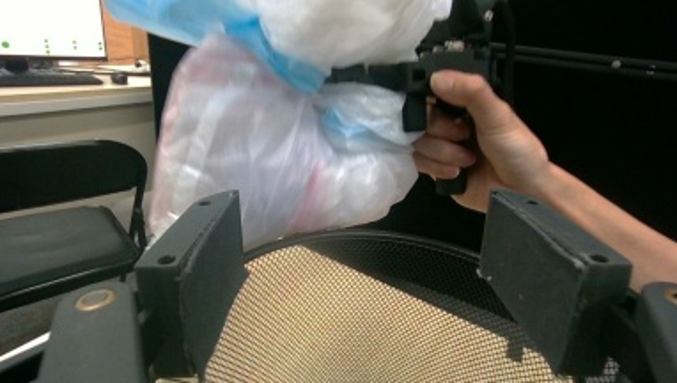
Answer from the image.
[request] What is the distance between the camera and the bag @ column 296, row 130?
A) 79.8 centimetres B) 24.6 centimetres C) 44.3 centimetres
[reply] B
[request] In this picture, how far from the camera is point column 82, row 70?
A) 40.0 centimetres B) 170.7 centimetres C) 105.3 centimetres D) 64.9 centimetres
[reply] B
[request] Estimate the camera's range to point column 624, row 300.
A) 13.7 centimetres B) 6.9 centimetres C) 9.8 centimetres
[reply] B
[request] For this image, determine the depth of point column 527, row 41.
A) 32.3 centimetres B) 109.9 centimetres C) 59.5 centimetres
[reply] B
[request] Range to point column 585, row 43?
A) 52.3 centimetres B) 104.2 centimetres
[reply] B
